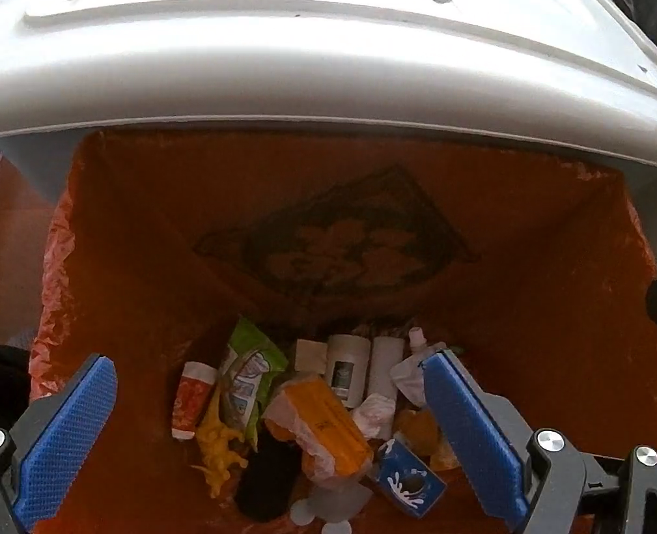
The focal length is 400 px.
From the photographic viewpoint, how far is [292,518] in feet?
1.175

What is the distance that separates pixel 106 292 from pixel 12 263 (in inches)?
16.38

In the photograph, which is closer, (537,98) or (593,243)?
(537,98)

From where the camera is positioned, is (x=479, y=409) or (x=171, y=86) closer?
(x=479, y=409)

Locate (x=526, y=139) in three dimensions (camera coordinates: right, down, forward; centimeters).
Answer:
(9.8, -5.9, 17.1)

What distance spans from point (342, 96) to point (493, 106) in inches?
2.78

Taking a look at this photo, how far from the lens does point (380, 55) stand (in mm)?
159

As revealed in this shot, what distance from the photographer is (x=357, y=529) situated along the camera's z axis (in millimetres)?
358

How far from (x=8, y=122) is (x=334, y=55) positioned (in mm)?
146

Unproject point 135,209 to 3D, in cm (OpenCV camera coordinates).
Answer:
(-10.5, -3.1, 20.0)

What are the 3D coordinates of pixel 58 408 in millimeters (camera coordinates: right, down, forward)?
(-61, 34, 73)

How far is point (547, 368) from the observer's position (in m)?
0.307

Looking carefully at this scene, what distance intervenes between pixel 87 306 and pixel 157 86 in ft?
0.374

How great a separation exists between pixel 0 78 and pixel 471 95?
216 mm

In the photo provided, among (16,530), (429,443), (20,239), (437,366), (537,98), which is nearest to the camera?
(16,530)

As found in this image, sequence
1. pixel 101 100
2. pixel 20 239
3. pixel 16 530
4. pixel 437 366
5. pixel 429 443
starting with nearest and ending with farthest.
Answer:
pixel 16 530 < pixel 437 366 < pixel 101 100 < pixel 429 443 < pixel 20 239

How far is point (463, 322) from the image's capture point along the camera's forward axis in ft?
1.355

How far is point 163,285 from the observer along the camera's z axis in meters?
0.266

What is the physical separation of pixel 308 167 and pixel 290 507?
0.349m

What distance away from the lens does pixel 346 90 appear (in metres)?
0.147

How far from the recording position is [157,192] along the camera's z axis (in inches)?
7.67

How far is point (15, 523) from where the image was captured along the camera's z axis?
4.0cm

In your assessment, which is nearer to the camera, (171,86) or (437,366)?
(437,366)
